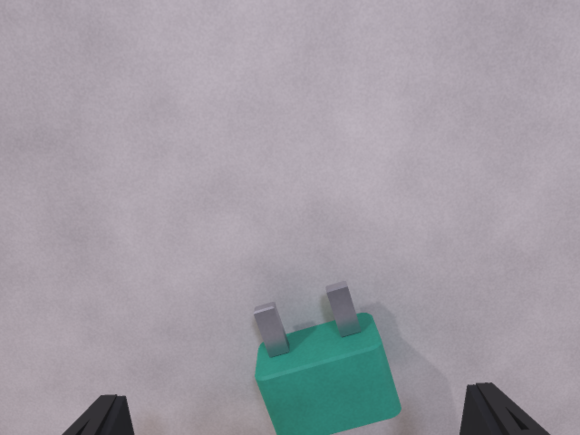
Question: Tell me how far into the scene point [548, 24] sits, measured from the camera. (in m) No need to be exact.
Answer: 0.12 m.

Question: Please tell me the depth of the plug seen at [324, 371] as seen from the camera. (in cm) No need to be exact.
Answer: 12 cm.

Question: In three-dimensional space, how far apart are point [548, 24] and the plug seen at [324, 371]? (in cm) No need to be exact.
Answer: 11 cm.

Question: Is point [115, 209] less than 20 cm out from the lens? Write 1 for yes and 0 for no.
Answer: 1

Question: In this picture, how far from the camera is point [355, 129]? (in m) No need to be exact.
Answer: 0.13 m.

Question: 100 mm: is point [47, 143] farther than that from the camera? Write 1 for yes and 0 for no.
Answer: 1

